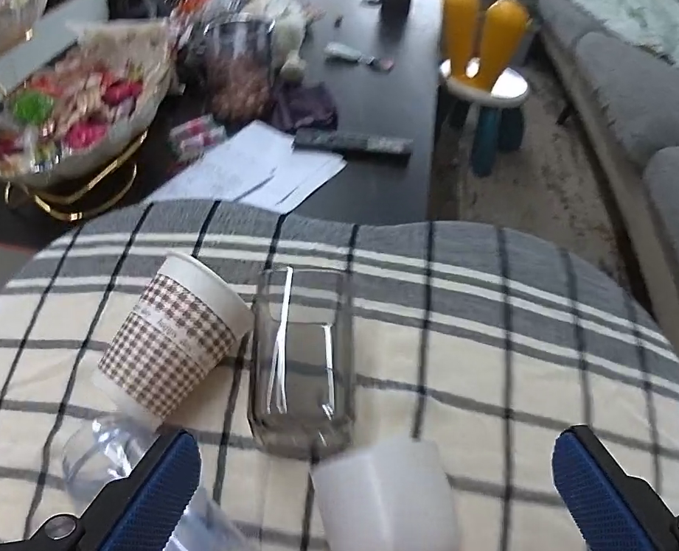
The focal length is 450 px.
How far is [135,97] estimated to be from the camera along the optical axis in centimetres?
52.2

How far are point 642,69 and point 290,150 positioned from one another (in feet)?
3.535

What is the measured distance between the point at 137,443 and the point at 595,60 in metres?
1.445

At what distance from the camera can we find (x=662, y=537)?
0.055 metres

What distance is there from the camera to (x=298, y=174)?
0.556 m

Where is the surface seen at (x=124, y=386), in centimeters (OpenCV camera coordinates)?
(-12.0, 5.9, 22.6)

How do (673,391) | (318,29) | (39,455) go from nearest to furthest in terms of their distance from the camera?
(39,455) → (673,391) → (318,29)

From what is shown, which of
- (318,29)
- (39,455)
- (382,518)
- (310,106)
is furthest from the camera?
(318,29)

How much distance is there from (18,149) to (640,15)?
1.950 meters

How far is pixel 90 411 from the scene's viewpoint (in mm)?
262

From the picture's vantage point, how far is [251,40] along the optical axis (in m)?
0.575

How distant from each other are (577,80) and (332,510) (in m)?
1.581

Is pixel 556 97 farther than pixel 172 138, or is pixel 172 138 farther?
pixel 556 97

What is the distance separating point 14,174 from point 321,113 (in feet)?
1.415

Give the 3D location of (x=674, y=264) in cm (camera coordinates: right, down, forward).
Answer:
(63.7, -3.1, 69.7)

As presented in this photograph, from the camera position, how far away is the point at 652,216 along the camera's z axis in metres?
0.804

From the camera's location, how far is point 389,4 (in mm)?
1042

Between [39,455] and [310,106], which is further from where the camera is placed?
[310,106]

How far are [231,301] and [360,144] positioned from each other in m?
0.399

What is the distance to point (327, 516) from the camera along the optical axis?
20.0 centimetres

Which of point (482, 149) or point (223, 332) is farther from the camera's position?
point (482, 149)

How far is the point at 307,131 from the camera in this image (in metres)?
0.605

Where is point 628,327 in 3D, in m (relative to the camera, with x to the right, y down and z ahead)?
(0.238, 0.040, 0.320)
